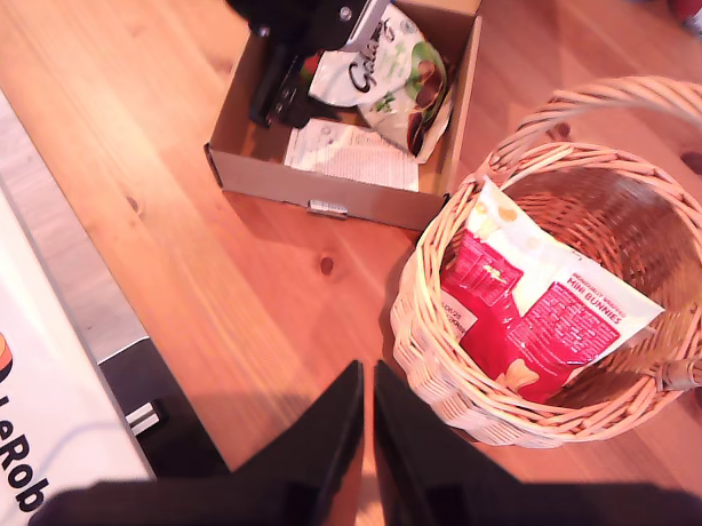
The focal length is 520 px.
Work out whether the box at [330, 191] or the white printed sheet at [352, 151] is the more distant one.
Answer:
white printed sheet
hey which is further back, the point at [165, 318] or the point at [671, 212]
Answer:
point at [165, 318]
Which is farther away in this picture, the point at [457, 77] or the point at [673, 294]?
Answer:
point at [457, 77]
The point at [335, 236] is how far from the white printed sheet at [352, 151] (centimeters)? Round it.
Answer:
9
Is the point at [205, 90] less than 40 cm away from where the picture was taken?
Answer:
no
